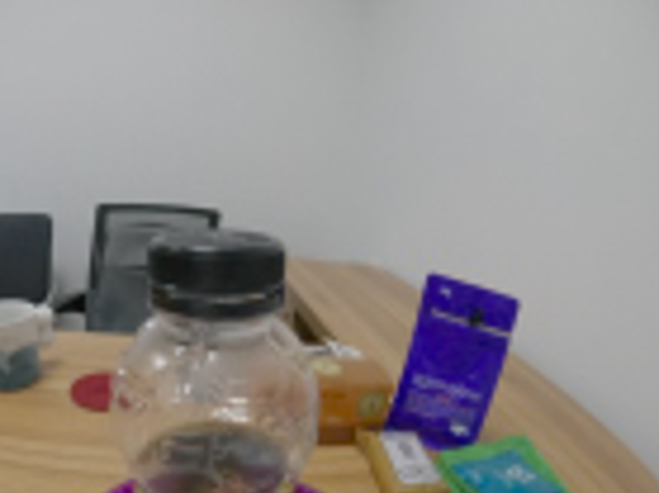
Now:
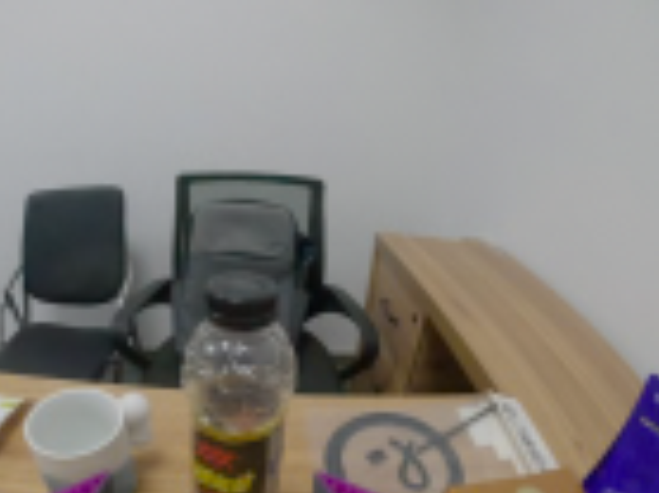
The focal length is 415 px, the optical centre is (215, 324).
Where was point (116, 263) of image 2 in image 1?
[41, 279]
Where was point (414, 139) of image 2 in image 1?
[310, 179]
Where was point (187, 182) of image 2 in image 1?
[105, 210]
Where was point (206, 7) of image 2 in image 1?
[137, 60]
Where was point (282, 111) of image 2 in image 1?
[193, 154]
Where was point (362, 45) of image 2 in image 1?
[268, 96]
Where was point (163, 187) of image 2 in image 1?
[87, 218]
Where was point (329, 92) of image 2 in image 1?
[235, 138]
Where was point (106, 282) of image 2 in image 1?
[32, 295]
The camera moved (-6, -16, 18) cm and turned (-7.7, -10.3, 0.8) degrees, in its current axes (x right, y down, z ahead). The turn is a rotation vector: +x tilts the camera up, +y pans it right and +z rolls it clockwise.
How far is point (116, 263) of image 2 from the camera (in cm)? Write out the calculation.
Match in image 1: (41, 279)
Lens distortion: too large to triangulate
Depth by eye ≈ 131.2 cm
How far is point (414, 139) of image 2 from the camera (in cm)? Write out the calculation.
Match in image 1: (310, 179)
Lens distortion: too large to triangulate
Depth by eye ≈ 131.2 cm
